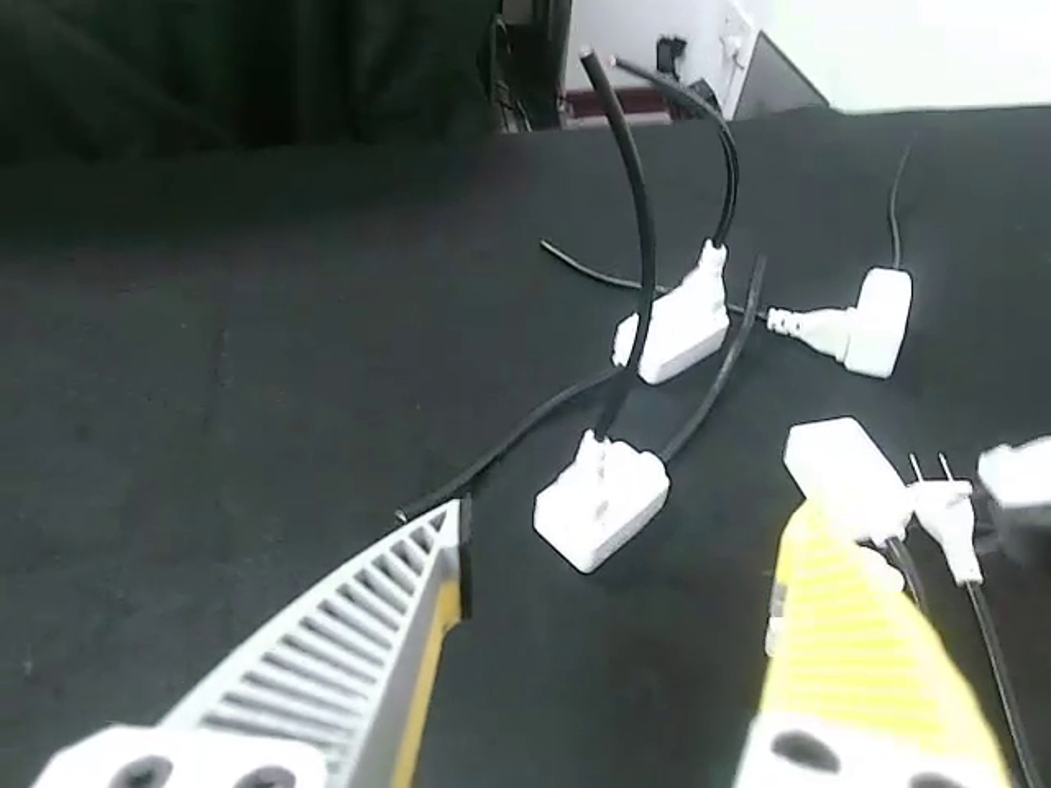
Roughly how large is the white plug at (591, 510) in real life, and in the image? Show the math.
Physical size ≈ 4.9 cm
Edge pixels: (560, 552), (637, 451)
Size in the image = sqrt((637 - 560)^2 + (552 - 451)^2) = 127 px
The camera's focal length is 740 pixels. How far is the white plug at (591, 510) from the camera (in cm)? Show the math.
Depth = focal length * physical size / size in the image = 740 * 4.9 / 127 = 28.6 cm
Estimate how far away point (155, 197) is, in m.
0.404
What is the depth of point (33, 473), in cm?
29.3
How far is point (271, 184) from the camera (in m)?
0.416
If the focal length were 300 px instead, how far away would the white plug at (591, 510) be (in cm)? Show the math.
Depth = focal length * physical size / size in the image = 300 * 4.9 / 127 = 11.6 cm
